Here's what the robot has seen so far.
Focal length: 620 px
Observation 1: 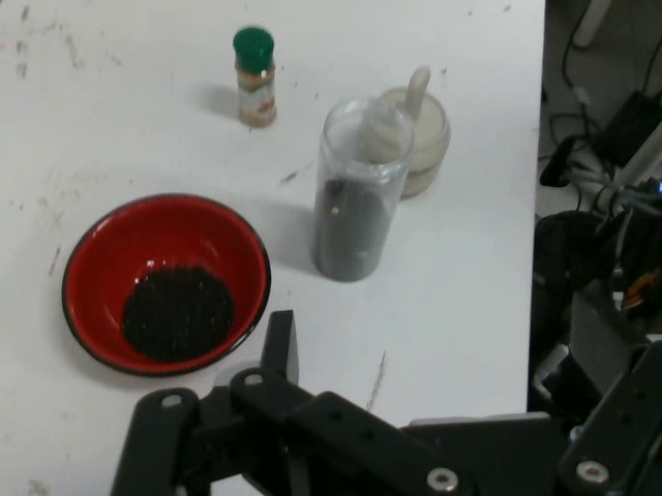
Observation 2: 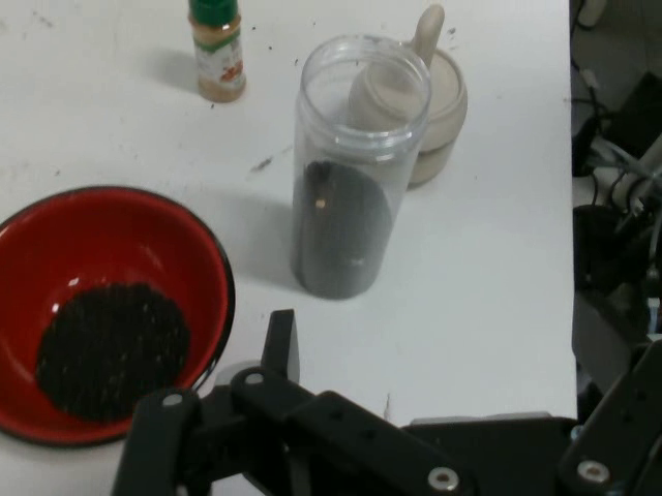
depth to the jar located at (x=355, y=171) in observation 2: 0.298 m.
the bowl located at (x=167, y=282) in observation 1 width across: 0.152 m.
